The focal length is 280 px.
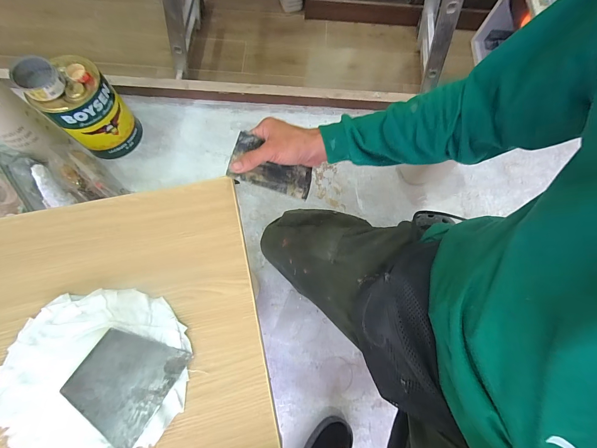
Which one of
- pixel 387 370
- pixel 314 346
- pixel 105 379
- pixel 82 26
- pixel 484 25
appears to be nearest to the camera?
pixel 105 379

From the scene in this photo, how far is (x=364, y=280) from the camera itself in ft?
1.505

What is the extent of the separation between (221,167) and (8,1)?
1671mm

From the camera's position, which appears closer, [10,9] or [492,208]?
[492,208]

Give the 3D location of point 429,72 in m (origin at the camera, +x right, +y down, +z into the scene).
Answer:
(0.542, -0.630, 1.157)

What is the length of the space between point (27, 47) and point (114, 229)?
68.55 inches

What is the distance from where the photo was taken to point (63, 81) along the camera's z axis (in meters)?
0.624

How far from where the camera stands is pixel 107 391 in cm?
30.7

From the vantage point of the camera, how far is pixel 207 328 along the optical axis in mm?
353

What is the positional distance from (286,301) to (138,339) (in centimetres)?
41.4

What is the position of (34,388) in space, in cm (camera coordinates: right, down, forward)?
(-29.7, 18.5, 31.4)

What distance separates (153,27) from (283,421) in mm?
1724

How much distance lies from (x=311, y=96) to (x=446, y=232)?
60.8 centimetres

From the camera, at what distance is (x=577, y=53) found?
8.97 inches

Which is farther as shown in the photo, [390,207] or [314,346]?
[390,207]

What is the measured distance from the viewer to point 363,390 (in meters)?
0.658

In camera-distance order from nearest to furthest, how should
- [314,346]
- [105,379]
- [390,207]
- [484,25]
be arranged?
[105,379] < [314,346] < [390,207] < [484,25]

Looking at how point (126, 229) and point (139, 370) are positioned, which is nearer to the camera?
point (139, 370)

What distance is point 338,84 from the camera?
134.2 centimetres

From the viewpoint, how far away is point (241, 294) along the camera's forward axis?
36.8 cm

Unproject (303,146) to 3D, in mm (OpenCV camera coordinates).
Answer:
(6, -104, 375)

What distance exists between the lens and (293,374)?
26.24 inches

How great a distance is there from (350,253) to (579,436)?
1.021 ft
